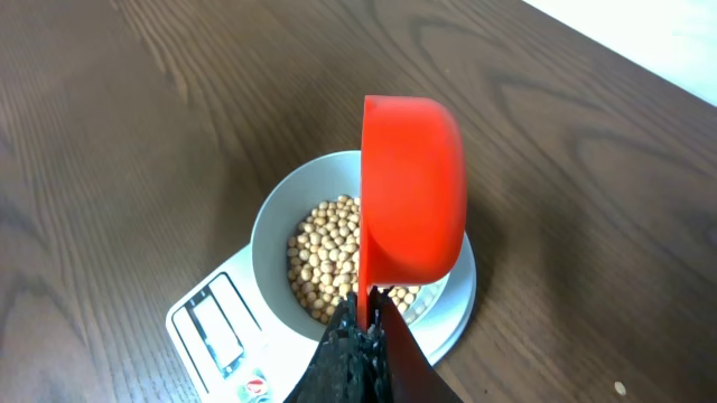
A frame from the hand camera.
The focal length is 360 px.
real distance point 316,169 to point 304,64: 20.3cm
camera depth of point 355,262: 23.9cm
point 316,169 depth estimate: 24.1cm
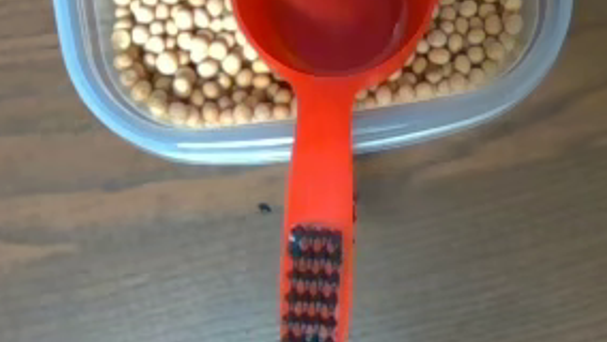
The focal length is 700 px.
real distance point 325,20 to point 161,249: 12.3cm
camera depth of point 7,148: 29.5cm
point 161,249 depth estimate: 29.1cm
